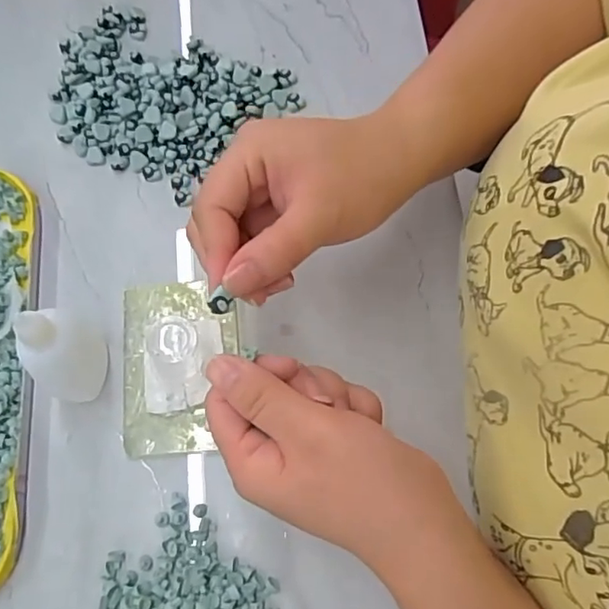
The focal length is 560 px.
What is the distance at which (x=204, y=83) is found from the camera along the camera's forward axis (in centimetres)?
39.6

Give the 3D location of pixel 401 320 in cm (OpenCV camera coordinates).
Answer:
(5.7, 1.4, 35.1)

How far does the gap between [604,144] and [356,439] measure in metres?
0.150

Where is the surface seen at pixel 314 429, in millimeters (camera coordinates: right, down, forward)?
(2, 51, 218)

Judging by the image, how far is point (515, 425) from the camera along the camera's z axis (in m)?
0.246

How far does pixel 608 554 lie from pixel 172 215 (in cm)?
29.5

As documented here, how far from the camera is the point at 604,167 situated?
0.774 feet

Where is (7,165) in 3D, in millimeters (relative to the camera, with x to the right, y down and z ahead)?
(-206, -92, 378)

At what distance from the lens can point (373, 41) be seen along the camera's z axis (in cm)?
43.0

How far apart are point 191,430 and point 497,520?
0.543 feet

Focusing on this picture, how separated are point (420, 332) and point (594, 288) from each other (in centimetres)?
12.4

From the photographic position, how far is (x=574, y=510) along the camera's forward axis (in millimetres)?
217

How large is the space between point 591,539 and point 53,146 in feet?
1.256

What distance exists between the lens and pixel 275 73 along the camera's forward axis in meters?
0.407

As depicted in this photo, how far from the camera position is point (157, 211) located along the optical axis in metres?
0.370

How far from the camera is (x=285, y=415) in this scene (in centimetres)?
22.0

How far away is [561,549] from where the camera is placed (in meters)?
0.220

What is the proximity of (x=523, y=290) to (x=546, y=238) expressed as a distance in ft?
0.076
